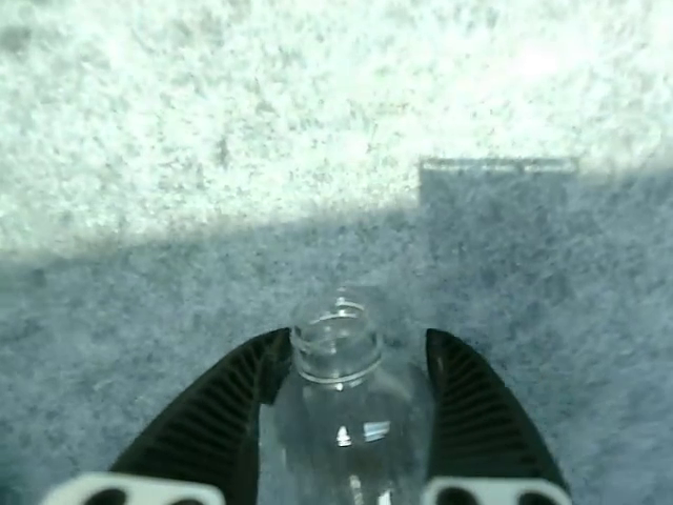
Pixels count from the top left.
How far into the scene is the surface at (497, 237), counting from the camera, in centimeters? 11.7cm
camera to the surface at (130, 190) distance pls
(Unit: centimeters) 11.4cm
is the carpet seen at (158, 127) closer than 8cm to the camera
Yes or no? No
